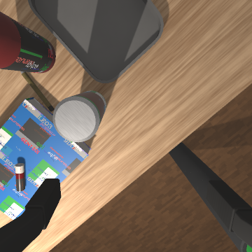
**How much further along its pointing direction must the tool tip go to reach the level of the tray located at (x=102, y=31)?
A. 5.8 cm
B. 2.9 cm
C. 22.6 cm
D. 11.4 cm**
C

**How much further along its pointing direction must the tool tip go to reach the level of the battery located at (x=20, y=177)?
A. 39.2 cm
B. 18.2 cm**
B

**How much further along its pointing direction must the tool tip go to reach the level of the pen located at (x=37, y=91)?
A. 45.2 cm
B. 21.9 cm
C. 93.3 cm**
B

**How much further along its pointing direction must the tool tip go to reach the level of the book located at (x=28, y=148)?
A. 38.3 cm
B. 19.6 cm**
B

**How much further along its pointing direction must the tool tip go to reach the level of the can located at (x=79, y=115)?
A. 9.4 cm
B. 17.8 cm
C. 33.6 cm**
A

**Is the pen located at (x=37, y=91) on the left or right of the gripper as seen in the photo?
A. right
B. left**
B

